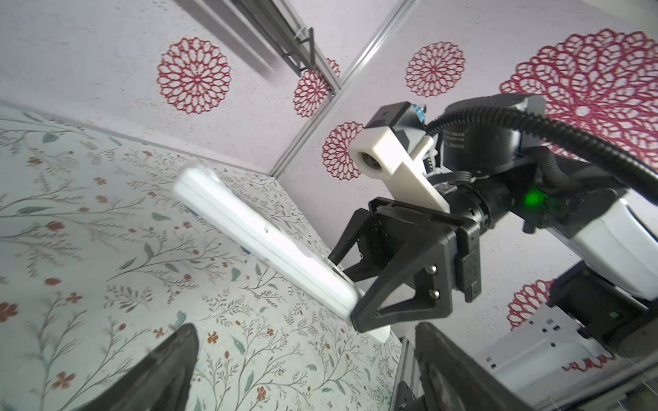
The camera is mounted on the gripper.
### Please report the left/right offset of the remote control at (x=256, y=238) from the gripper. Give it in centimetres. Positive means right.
-2.5

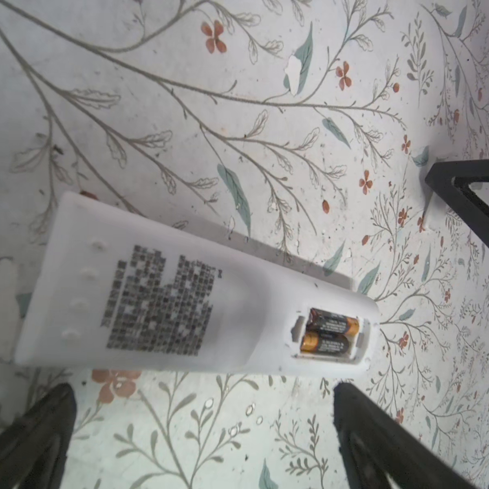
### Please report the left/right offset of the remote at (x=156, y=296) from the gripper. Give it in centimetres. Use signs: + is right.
-1.6

